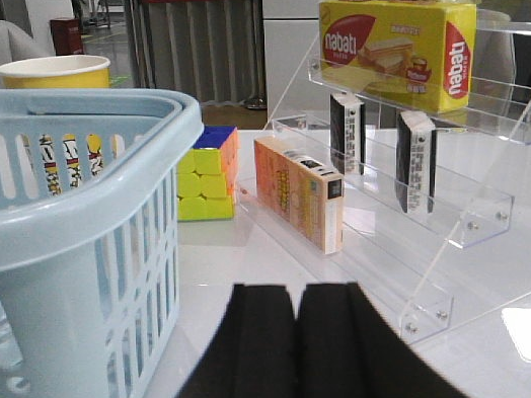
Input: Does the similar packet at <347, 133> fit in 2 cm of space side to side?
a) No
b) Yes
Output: a)
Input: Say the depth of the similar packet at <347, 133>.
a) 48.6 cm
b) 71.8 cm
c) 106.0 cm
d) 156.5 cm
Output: a)
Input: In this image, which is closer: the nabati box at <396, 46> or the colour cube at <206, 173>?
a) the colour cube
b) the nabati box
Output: b)
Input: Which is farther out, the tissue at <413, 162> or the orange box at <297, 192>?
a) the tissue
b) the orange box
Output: b)
